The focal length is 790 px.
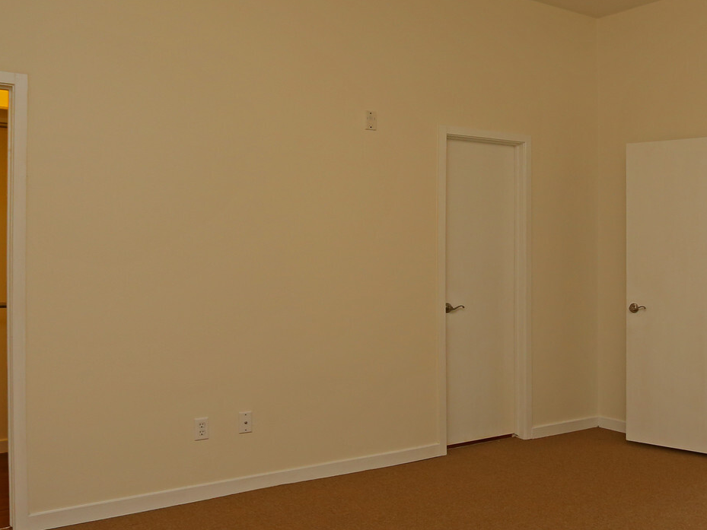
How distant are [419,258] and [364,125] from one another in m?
0.91

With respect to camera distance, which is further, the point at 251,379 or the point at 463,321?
the point at 463,321

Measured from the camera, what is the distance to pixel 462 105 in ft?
17.1

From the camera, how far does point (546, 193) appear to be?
559 centimetres

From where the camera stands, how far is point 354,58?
4825 mm

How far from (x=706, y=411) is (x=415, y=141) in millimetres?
2579

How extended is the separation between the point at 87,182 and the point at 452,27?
8.08ft

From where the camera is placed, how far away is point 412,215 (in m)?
5.04

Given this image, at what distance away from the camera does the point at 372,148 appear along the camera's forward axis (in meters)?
4.89

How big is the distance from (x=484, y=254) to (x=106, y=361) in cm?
249

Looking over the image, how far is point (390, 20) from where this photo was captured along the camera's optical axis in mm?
4935

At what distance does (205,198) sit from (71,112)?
2.45ft

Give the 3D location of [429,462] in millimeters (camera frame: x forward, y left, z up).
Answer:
(5018, -498, -1246)

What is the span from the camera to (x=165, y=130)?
4324mm

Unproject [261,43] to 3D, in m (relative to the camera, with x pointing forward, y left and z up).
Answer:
(4.55, 0.49, 1.24)

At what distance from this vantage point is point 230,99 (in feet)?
14.7

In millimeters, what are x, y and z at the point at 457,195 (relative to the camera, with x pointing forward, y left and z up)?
(5329, -716, 473)

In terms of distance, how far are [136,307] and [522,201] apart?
2.65m

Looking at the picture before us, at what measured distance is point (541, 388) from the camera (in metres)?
5.59

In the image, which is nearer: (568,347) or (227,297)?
(227,297)
